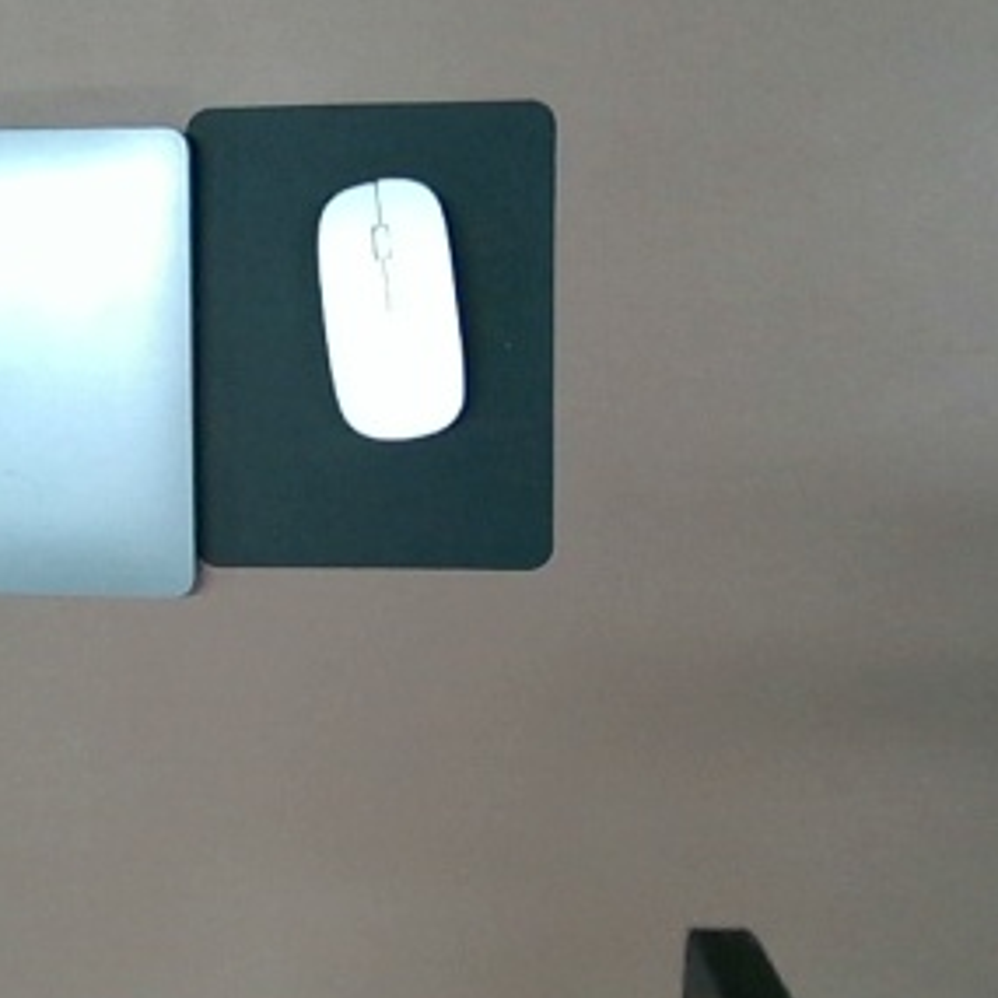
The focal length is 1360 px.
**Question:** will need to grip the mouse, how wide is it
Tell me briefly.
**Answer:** In reality, the mouse is 2 inches wide.

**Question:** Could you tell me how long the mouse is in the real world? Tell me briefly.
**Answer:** Judging from the image, the mouse is about 4 inches long.

